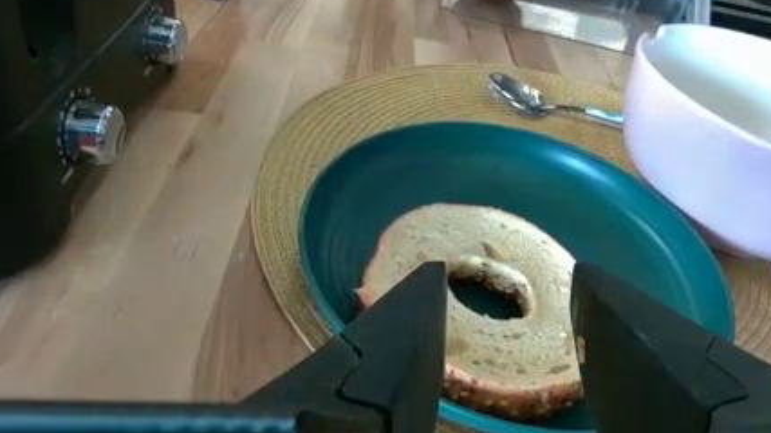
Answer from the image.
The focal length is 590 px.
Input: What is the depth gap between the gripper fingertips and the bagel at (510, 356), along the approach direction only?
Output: approx. 9.1 cm
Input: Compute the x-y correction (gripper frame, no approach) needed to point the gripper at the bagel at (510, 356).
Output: right by 0.7 cm; down by 8.1 cm
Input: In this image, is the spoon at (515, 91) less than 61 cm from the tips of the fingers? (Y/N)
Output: Y
